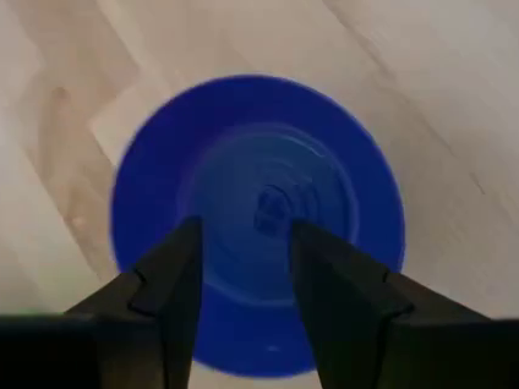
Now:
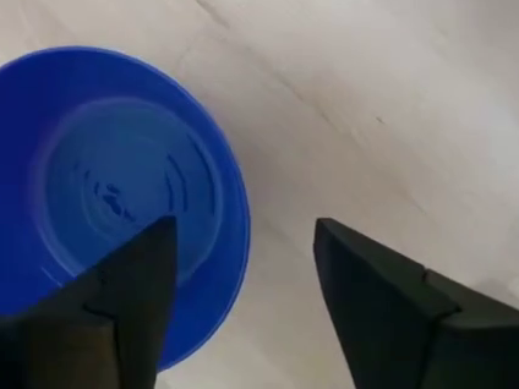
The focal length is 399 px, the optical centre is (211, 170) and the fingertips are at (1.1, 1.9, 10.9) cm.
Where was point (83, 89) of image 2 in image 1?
[262, 112]
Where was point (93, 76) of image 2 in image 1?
[279, 102]
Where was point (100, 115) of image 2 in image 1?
[260, 136]
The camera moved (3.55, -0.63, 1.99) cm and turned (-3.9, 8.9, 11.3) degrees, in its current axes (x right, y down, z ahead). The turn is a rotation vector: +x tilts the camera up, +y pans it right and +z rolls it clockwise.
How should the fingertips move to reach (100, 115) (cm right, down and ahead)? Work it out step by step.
In image 1: (260, 136)
Lens distortion: small
With the camera's turn undone = (260, 136) rotated by (3.9, -8.9, -11.3) degrees = (188, 106)
Shift in x = 188 - 100 = 88 px
Pixels from centre = 188 - 211 = -23 px
Depth = (focal length * move right - pixels from centre * move ahead) / shift = (399 * 3.55 - (-23) * 1.99) / 88 = (1416.45 - (-45.77)) / 88 = 1462.22 / 88 = 16.6 cm
Right of the camera = (x - centre x) * depth / focal length = (100 - 211) * 16.6 / 399 = -4.6 cm
Down from the camera = (y - centre y) * depth / focal length = (115 - 170) * 16.6 / 399 = -2.3 cm
From the fingertips = (right, down, depth) - fingertips = (-4.6, -2.3, 16.6) - (1.1, 1.9, 10.9) = (-5.7, -4.2, 5.7) cm
Would closing now pinch that exact spot? no
